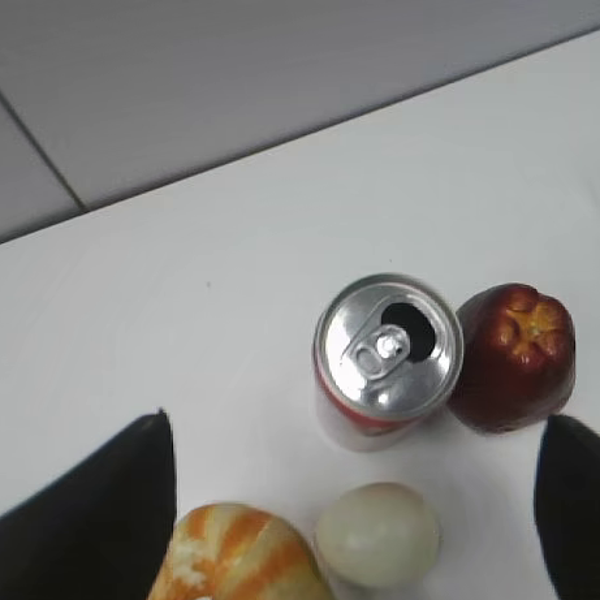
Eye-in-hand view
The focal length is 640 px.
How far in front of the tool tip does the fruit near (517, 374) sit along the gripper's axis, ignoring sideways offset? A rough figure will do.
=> 16 centimeters
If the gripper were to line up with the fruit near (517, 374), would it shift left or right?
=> Right
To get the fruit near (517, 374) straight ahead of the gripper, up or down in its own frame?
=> Down
